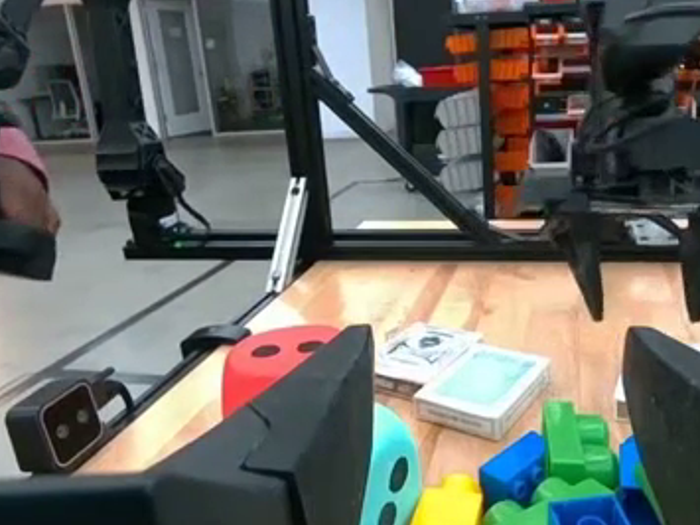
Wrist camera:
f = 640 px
Estimate the camera's range to point (549, 314). Use mm. Number only.
Answer: 593
what's the real distance point (428, 87) to point (188, 22)
Use mm. Number only.
Answer: 2519
Point (188, 22) and point (391, 237): which one is nearer to the camera?
Answer: point (391, 237)
